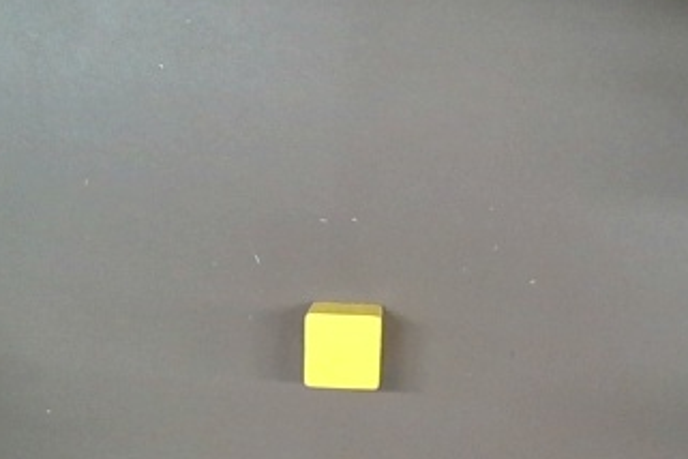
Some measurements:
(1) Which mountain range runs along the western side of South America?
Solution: The Andes
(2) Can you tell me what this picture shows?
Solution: A single yellow block sits on a plain grey surface.
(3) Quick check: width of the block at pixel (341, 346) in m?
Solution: 0.055m
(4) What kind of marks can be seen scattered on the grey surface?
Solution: Tiny pale specks
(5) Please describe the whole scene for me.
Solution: The view looks down on a mostly empty grey surface with a few small light specks on it. A bright yellow block with slightly rounded corners sits near the bottom, with soft shadows on either side. Nothing else is resting on the surface.
